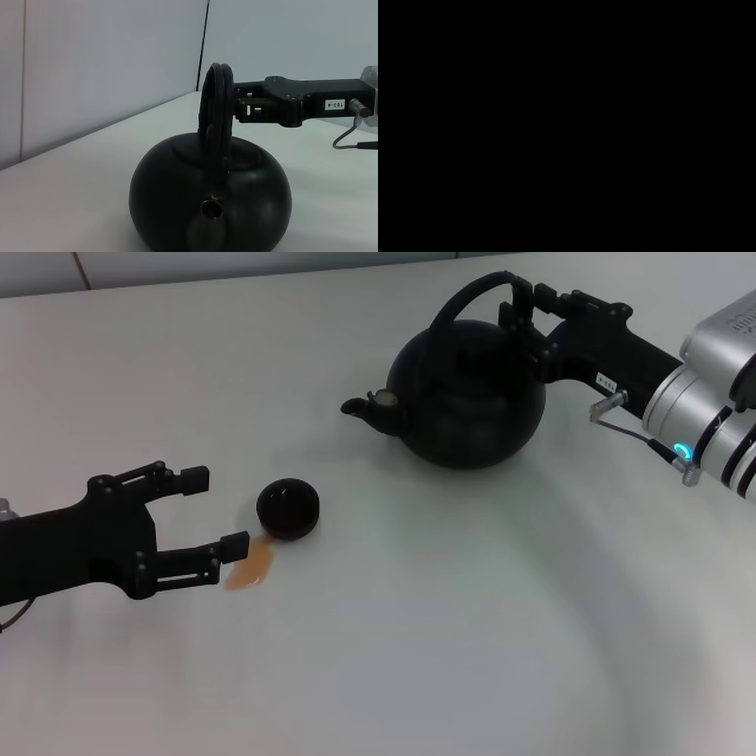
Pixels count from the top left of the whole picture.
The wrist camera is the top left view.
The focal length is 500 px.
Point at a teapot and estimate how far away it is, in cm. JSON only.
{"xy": [209, 212], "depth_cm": 36.1}
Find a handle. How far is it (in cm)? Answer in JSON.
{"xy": [217, 109], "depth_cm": 36.8}
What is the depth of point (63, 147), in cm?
59.5
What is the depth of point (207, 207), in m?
0.361
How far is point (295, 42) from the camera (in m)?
0.847
